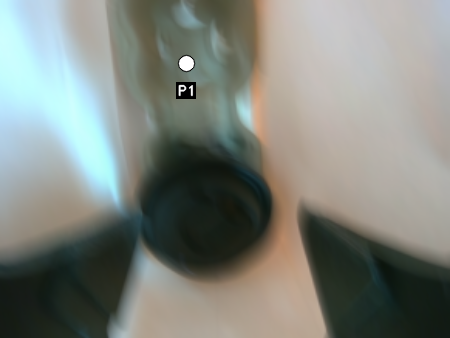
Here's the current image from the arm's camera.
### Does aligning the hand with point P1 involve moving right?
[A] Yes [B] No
[B] No

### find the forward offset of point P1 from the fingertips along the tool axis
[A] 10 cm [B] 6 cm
[A] 10 cm

